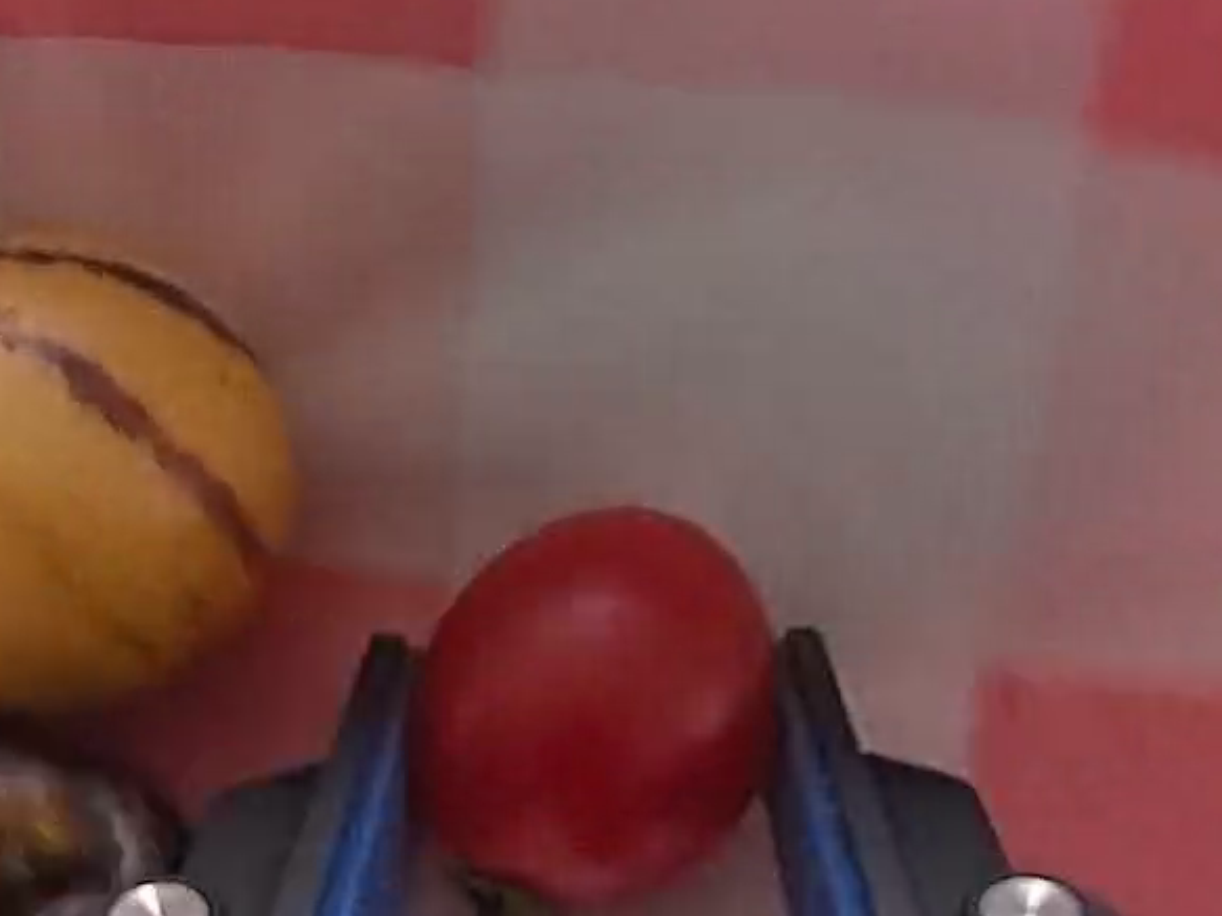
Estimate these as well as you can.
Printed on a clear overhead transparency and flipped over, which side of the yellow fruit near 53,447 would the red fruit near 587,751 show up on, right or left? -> left
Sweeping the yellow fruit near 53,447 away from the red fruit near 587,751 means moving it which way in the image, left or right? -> left
